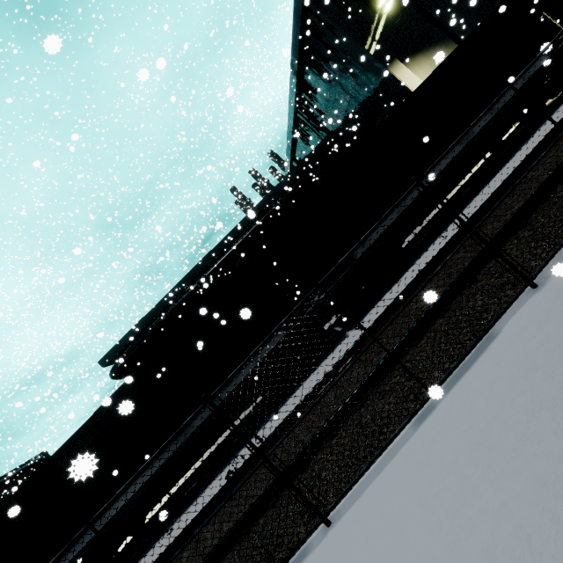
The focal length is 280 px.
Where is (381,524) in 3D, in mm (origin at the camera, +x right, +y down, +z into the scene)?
(1029, 2508, 2902)

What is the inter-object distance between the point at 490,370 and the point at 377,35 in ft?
78.4

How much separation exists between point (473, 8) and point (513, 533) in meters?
29.1

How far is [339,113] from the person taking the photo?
25.3 m

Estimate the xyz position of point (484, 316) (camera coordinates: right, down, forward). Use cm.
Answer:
(299, 51, 415)

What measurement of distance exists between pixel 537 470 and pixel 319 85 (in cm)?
2913

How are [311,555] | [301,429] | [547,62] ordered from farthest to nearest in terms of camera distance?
[547,62], [301,429], [311,555]

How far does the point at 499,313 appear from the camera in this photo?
381cm

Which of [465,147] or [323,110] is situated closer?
[465,147]

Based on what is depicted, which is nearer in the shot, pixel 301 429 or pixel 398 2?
pixel 301 429

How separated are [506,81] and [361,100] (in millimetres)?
14480

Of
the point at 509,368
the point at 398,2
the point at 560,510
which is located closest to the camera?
the point at 560,510

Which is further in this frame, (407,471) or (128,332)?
(128,332)

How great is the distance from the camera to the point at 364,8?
19.2 metres

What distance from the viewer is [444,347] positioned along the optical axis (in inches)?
169

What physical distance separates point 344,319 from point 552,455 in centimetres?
578

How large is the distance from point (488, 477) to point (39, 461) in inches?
2656

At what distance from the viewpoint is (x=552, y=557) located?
69.2 inches

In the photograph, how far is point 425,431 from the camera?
11.2 ft

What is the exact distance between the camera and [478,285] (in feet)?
15.7

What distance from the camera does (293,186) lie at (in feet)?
87.8

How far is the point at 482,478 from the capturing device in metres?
2.46

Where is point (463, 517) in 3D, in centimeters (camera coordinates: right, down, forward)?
(151, 196, 234)
